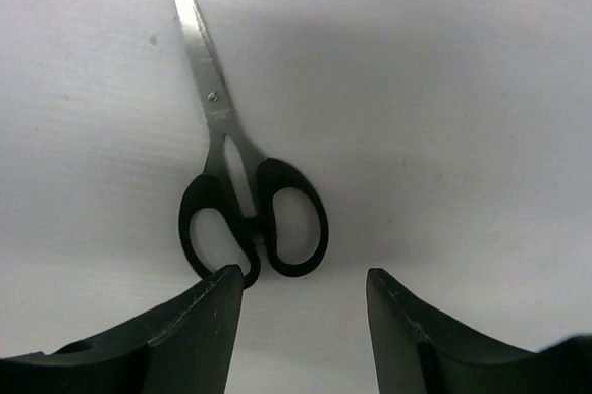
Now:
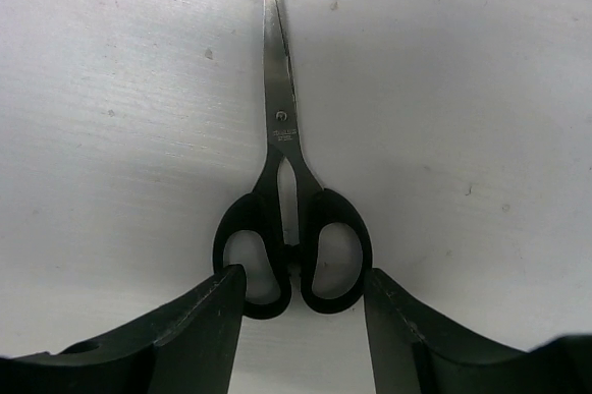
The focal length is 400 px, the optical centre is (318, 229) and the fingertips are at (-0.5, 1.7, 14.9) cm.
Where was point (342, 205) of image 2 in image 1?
[289, 171]
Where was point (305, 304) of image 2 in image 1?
[271, 271]
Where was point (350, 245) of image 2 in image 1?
[303, 208]
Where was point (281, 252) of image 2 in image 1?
[242, 225]
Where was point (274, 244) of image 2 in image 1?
[235, 220]
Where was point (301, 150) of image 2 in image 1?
[239, 127]
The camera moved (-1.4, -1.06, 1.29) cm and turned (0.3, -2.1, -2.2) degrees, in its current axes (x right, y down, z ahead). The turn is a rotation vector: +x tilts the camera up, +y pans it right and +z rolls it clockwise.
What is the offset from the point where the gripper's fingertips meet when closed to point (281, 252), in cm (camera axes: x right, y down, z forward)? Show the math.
Same point in image 1: (242, 225)
Lens distortion: small
With the camera's turn undone = (242, 225) rotated by (-0.3, 2.1, 2.2) degrees = (257, 224)
Parallax in y = 224 - 252 = -28 px
Pixels from centre = 224 - 229 = -5 px
Depth = (focal length * move down - pixels from centre * move ahead) / parallax = (400 * (-1.06) - (-5) * 1.29) / (-28) = (-424 - (-6.45)) / (-28) = -417.55 / (-28) = 14.9 cm
Right of the camera = (x - centre x) * depth / focal length = (281 - 318) * 14.9 / 400 = -1.4 cm
Down from the camera = (y - centre y) * depth / focal length = (252 - 229) * 14.9 / 400 = 0.9 cm
From the fingertips = (right, down, depth) - fingertips = (-1.4, 0.9, 14.9) - (-0.5, 1.7, 14.9) = (-0.9, -0.8, 0.0) cm
Between the fingers? maybe
